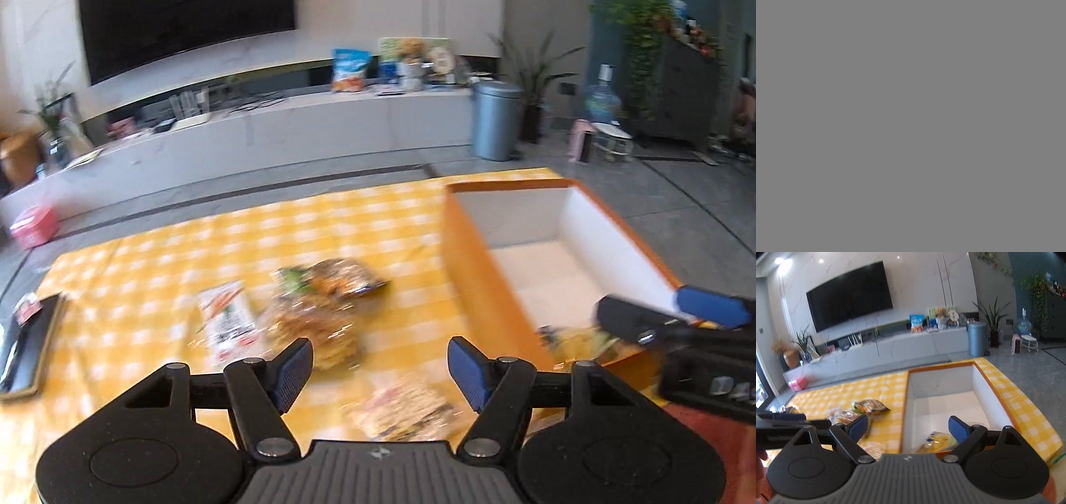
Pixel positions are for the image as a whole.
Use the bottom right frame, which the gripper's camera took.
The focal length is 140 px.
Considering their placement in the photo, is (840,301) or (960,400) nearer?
(960,400)

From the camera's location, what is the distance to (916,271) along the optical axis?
57.31 inches

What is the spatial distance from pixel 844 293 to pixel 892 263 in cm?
73.1

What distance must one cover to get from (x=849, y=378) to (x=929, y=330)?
1.192 meters

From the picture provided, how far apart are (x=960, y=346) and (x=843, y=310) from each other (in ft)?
5.248

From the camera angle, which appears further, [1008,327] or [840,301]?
[1008,327]

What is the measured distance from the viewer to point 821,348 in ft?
6.505

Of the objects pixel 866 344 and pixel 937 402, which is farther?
pixel 866 344

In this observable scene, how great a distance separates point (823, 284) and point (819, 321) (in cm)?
56.4

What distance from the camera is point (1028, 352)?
4.730 ft

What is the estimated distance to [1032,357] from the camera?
1311mm

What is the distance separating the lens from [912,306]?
1710mm

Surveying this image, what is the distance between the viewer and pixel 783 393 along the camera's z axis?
1896 millimetres

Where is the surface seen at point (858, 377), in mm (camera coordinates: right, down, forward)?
(-611, -71, 1723)

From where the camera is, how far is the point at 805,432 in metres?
0.068

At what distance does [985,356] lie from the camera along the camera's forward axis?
5.078 feet

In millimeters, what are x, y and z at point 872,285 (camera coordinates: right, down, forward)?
(-441, -1202, 1466)
